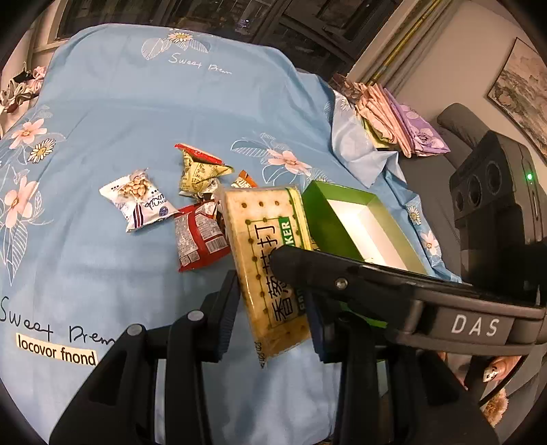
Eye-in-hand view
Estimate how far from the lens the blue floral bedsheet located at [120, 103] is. 32.5 cm
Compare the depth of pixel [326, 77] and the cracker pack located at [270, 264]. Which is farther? pixel [326, 77]
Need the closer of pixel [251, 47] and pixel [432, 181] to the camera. pixel [251, 47]
